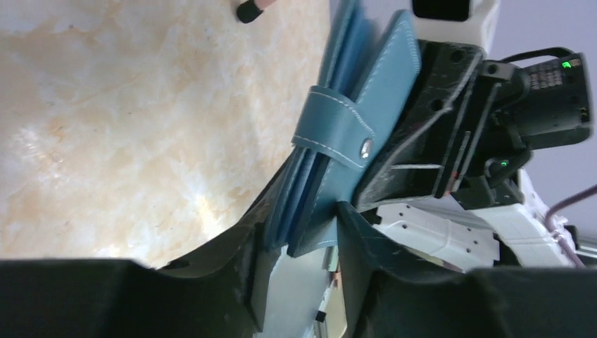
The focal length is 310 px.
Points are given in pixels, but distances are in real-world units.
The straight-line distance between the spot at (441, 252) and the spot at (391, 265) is 44.0 centimetres.
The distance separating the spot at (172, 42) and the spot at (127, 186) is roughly 12.5 centimetres.
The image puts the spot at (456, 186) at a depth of 21.2 centimetres.
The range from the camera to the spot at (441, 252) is 45.8 centimetres.
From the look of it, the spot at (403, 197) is 19.6 centimetres from the camera.
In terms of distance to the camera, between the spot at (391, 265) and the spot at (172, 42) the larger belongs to the spot at (172, 42).
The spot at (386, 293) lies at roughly 5.8 centimetres from the camera.
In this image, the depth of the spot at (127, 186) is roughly 23.9 centimetres.
